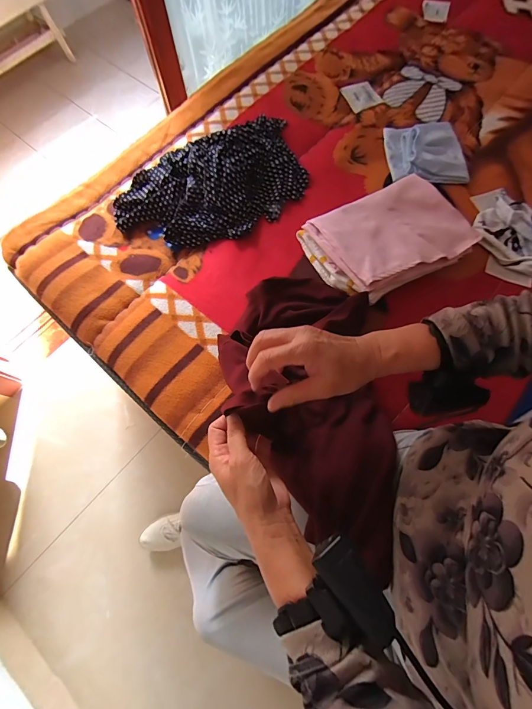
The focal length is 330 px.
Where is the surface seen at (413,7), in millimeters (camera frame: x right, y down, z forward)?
(366, -861, 823)

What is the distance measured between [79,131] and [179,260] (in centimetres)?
123.5

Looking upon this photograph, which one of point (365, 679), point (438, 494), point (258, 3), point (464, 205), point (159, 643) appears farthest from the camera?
point (258, 3)

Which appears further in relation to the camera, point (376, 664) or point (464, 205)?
point (464, 205)

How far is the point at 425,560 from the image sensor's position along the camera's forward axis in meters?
0.300

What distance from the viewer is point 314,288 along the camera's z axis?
56.2cm

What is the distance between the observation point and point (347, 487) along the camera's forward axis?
1.293 ft

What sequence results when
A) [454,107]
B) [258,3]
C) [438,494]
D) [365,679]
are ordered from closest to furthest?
[365,679] → [438,494] → [454,107] → [258,3]

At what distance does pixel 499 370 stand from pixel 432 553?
18.3cm

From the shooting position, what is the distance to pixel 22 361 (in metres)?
1.049

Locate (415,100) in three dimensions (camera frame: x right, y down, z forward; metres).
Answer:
(0.331, -0.562, 0.731)

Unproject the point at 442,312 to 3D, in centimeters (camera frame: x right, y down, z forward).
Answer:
(17.0, -4.0, 32.0)

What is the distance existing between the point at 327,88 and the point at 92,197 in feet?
1.863

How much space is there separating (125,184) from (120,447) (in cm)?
68.8

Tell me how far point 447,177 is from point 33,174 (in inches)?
59.80

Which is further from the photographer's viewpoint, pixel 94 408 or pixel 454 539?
pixel 94 408

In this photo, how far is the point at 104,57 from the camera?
146.7cm

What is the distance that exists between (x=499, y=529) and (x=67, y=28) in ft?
6.973

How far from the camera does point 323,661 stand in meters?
0.227

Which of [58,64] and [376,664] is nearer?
[376,664]

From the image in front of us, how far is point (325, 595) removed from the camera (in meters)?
0.241

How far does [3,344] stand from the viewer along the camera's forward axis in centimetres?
111.4

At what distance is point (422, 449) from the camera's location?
0.370 meters
